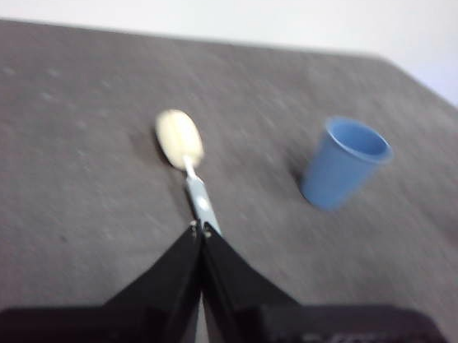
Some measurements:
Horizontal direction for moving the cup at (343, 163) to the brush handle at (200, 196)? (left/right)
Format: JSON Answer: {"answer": "left"}
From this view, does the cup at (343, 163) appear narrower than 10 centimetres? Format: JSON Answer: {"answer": true}
